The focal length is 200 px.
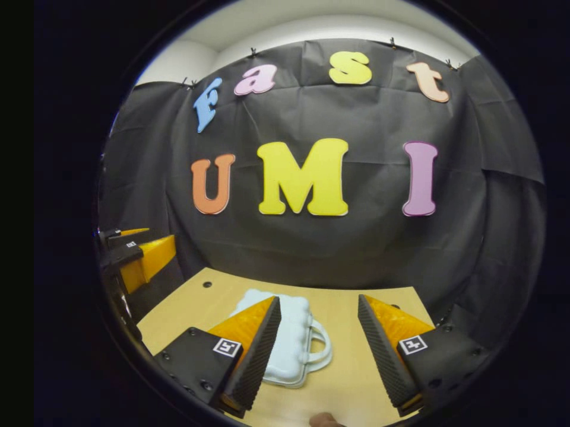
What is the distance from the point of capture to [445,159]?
0.561 metres

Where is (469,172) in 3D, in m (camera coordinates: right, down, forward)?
(0.763, -0.234, 0.537)

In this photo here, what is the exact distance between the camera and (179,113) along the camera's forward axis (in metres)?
0.998

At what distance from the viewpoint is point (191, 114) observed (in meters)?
0.978

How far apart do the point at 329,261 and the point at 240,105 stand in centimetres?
96.1

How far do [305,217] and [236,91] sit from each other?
32.33 inches

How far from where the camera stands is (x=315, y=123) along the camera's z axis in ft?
2.343

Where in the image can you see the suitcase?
(294, 338)

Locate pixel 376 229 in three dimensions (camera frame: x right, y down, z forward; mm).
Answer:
(346, 66, 685)

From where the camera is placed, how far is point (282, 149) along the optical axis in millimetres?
771

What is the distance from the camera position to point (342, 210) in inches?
28.77

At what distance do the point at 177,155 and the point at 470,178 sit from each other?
1.551 meters

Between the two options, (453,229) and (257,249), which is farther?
(257,249)

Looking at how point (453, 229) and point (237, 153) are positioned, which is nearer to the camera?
point (453, 229)

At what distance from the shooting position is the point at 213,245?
3.314 feet

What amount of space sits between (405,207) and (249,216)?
66.7 centimetres

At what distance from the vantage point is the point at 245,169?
2.839 feet
